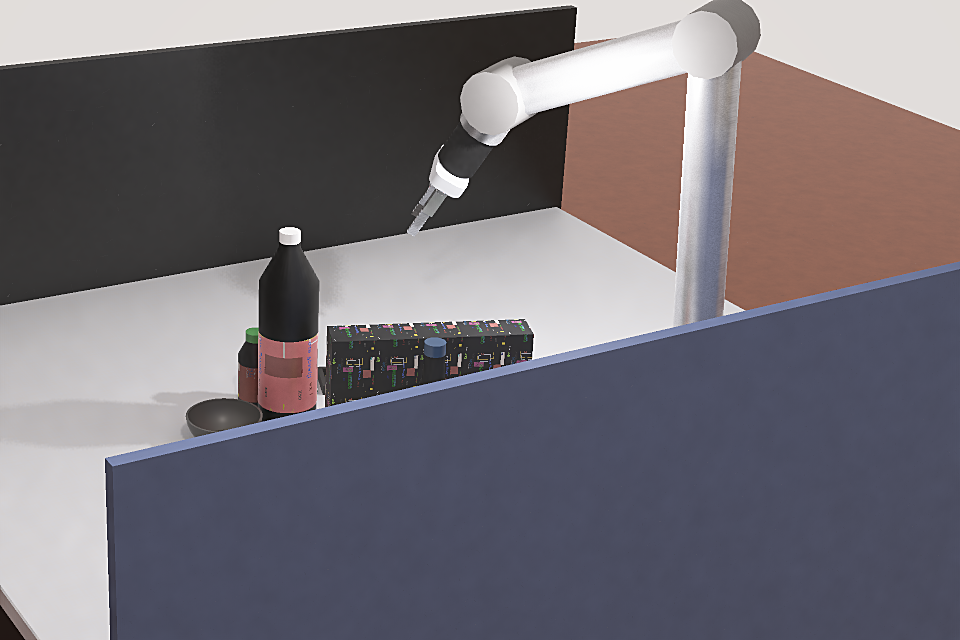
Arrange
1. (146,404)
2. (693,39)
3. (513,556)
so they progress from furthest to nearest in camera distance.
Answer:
(146,404) > (693,39) > (513,556)

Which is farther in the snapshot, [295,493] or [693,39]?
[693,39]

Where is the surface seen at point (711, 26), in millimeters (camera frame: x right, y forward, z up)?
(322, 2509, 408)

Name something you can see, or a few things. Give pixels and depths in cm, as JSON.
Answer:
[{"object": "bowl", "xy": [221, 415], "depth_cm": 268.6}]

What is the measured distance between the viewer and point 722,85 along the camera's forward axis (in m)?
2.557

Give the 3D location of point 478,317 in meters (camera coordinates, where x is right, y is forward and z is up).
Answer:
(-0.003, 3.125, 0.004)

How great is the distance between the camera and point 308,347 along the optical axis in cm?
263.5

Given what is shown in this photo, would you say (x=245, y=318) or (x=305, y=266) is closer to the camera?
(x=305, y=266)

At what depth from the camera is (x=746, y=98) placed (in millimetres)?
7708

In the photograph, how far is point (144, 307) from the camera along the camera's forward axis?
3.082m

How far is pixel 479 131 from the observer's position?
2723mm

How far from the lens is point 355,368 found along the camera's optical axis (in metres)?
2.571

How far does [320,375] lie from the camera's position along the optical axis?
9.319ft

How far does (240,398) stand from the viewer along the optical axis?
275.2 cm

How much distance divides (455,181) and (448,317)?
1.267 feet

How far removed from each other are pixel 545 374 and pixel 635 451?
202 millimetres

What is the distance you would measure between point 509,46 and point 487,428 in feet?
4.988

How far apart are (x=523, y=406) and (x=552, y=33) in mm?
1550
